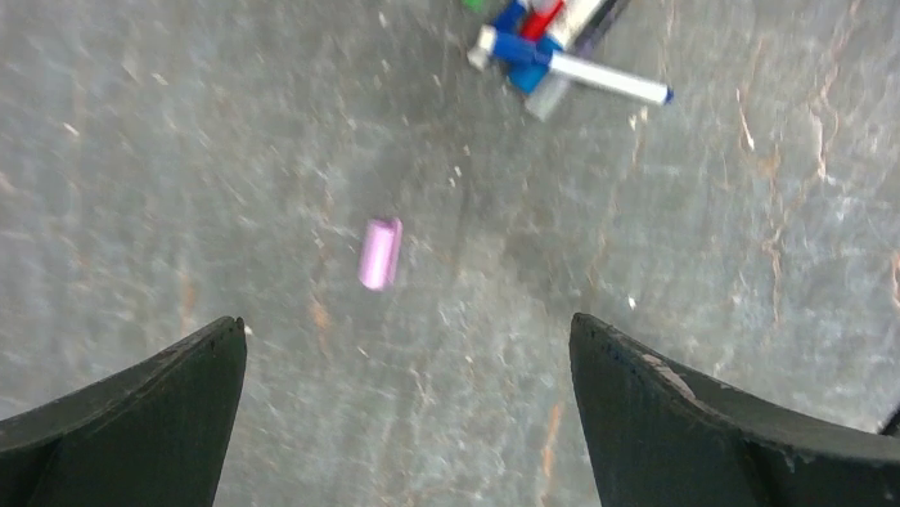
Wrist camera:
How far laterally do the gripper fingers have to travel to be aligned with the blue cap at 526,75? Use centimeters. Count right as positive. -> +6.7
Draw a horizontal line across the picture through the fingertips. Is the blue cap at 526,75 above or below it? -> above
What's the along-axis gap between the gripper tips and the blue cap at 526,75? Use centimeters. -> 19.3
